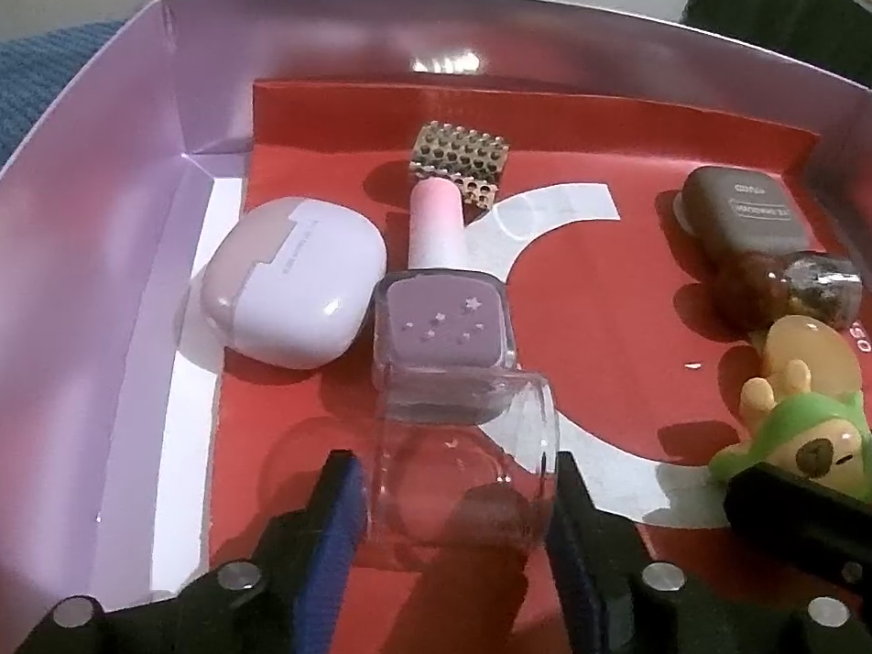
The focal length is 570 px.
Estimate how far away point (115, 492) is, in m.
0.115
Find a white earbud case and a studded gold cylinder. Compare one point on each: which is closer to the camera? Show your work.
White earbud case: at (292, 294), depth ≈ 13.3 cm
Studded gold cylinder: at (459, 161), depth ≈ 17.6 cm
Comparison: 13.3 < 17.6
Answer: white earbud case
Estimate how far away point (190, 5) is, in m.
0.151
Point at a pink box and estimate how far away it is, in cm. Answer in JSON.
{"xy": [23, 254], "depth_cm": 9.3}
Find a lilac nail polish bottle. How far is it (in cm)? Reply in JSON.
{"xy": [443, 334], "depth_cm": 13.7}
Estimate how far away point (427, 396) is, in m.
0.125
